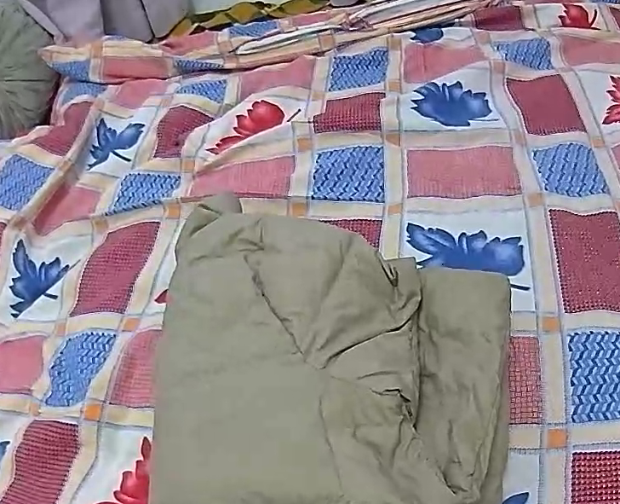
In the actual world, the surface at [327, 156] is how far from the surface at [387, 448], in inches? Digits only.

18.1

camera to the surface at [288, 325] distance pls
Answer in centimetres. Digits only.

41.7

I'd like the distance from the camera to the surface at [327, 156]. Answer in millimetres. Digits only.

715

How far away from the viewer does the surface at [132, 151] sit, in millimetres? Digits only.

816

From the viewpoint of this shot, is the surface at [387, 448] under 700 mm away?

Yep.

